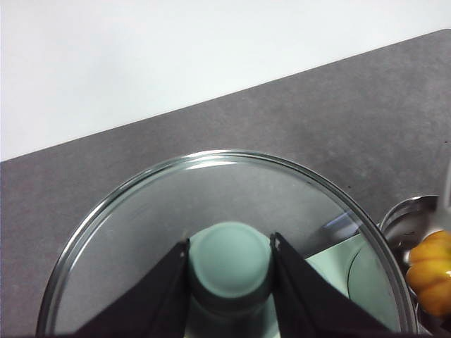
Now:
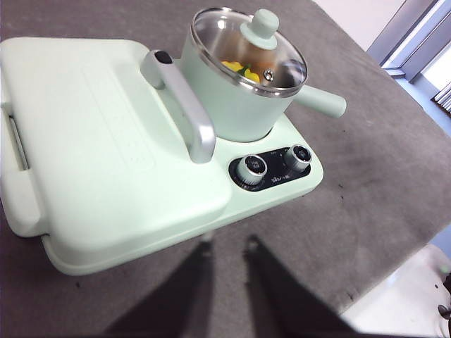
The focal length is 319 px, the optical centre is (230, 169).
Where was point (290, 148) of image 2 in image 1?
out of view
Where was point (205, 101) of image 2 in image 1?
out of view
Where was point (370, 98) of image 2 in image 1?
out of view
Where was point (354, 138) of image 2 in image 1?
out of view
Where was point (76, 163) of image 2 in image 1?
out of view
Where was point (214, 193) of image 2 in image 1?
out of view
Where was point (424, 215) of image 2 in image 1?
out of view
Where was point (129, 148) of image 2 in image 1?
out of view
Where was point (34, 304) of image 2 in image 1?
out of view
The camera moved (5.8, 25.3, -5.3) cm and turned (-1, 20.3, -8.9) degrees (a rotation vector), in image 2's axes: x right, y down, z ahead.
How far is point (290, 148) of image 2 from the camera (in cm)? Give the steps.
Match in image 1: out of view, so can't triangulate
Depth by eye: about 42.6 cm
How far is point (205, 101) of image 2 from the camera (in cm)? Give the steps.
Match in image 1: out of view, so can't triangulate
Depth by eye: about 37.7 cm
